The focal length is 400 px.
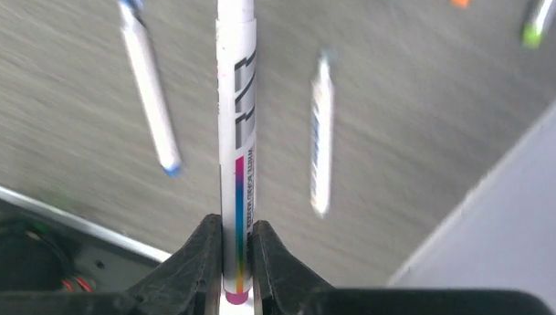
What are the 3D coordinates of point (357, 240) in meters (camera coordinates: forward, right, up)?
(0.301, 0.059, -0.063)

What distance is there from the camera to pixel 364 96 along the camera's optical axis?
0.826 feet

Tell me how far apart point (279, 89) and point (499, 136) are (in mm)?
149

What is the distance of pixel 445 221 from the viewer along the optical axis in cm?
29.9

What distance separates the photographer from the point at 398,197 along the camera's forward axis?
0.941 feet

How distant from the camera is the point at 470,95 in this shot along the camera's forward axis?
25.7 centimetres

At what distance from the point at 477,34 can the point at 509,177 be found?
10.7 cm

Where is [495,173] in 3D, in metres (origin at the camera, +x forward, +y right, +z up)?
(0.283, 0.149, -0.011)

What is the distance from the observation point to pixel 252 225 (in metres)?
0.127

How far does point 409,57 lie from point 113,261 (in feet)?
0.808

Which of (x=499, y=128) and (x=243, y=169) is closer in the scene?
(x=243, y=169)

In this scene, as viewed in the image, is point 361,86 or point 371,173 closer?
point 361,86

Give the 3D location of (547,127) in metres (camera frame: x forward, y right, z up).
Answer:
(0.271, 0.174, 0.019)

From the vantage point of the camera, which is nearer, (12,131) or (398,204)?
(12,131)

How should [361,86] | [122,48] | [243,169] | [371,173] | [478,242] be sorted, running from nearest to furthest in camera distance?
[243,169] → [122,48] → [361,86] → [371,173] → [478,242]

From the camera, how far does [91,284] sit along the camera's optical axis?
0.289 meters

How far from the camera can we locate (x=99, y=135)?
249mm

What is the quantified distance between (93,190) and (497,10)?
27.4 cm

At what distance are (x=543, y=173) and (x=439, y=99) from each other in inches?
3.89

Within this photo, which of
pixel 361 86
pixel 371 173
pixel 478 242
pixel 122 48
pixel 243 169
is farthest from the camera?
pixel 478 242

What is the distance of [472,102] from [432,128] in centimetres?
2.8

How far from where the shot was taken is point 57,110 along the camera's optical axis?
0.240 meters

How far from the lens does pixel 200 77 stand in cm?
23.8
